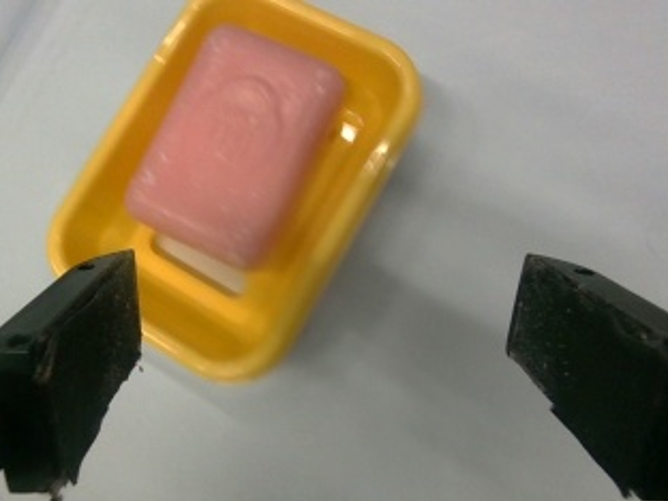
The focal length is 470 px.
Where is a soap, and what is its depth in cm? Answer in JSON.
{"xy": [238, 161], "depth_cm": 15.3}
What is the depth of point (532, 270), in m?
0.091
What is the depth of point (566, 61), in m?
0.189
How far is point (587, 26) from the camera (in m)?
0.190
